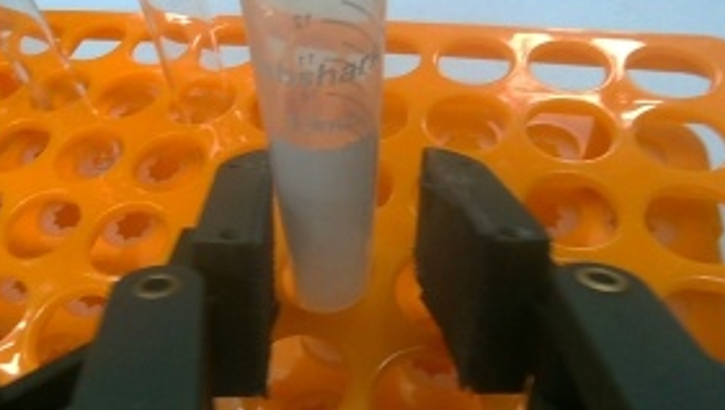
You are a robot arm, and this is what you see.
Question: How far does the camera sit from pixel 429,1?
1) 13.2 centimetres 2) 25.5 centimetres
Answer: 2)

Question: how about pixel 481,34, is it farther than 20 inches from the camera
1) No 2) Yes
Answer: 1)

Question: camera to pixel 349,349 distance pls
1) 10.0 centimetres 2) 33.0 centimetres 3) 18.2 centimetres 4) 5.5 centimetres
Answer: 1)

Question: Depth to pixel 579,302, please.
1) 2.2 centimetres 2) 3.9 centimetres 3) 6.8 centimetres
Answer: 3)

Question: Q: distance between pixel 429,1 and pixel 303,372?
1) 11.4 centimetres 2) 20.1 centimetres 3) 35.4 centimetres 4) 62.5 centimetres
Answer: 2)

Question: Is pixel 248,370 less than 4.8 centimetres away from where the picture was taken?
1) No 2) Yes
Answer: 1)

